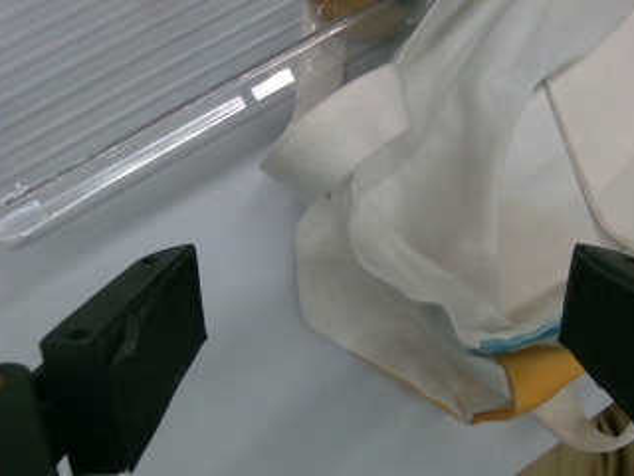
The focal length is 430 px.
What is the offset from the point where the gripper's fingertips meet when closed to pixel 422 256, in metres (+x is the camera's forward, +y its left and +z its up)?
(0.082, -0.032, -0.002)

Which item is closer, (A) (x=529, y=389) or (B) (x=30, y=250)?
(A) (x=529, y=389)

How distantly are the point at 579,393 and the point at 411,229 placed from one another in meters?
0.15

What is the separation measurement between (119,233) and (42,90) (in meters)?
0.07

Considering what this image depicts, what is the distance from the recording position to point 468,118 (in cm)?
17.4

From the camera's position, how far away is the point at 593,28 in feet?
0.64

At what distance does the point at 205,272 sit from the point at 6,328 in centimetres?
9.8

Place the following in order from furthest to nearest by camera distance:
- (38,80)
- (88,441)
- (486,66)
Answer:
(38,80) > (486,66) > (88,441)

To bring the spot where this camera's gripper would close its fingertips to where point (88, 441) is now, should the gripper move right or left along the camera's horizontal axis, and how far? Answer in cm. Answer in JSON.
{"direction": "left", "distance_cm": 5.0}

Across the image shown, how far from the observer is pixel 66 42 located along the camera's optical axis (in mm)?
207

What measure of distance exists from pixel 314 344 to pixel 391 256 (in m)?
0.07

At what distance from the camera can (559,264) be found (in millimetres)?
248

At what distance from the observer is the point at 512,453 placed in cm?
25.4

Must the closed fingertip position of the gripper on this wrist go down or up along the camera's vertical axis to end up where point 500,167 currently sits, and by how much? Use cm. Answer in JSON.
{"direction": "up", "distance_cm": 3.5}

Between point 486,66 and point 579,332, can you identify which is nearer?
point 579,332

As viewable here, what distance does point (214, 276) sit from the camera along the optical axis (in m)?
0.23

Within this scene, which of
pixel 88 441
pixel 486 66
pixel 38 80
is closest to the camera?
pixel 88 441

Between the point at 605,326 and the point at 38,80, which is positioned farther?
the point at 38,80

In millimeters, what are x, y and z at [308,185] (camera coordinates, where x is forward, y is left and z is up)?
(147, 3, 18)

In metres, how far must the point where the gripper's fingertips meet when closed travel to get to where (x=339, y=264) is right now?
0.11

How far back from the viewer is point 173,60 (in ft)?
0.70

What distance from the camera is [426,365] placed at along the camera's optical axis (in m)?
0.23

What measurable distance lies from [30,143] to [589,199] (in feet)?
0.99

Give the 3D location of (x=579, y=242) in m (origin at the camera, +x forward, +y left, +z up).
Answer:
(0.256, -0.162, -0.003)

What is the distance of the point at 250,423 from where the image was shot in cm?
23.4

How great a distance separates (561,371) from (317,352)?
0.12 m

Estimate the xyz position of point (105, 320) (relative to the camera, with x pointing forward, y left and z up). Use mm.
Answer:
(66, 32, -12)
